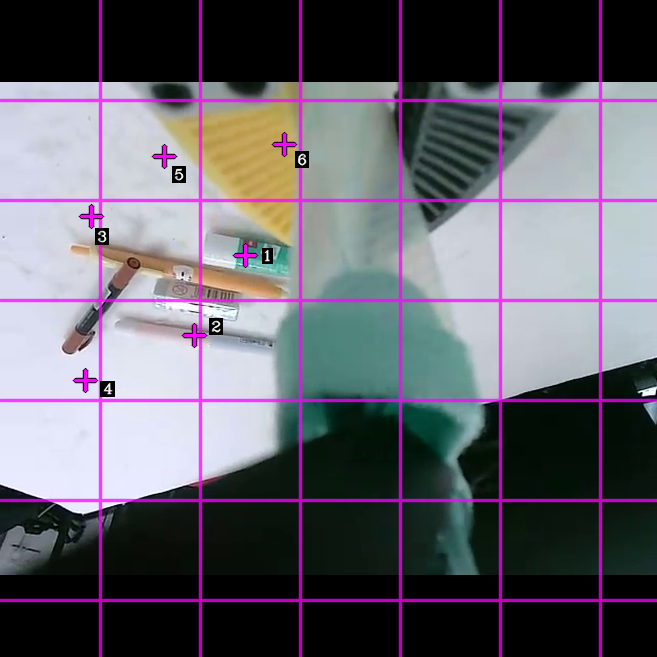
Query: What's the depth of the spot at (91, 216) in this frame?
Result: 285 mm
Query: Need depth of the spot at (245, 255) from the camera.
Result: 296 mm
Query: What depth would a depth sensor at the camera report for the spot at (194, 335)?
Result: 370 mm
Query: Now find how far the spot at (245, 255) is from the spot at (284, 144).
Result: 207 mm
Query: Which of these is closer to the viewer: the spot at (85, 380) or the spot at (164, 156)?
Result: the spot at (164, 156)
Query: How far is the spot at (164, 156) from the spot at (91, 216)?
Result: 66 mm
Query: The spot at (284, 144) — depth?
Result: 94 mm
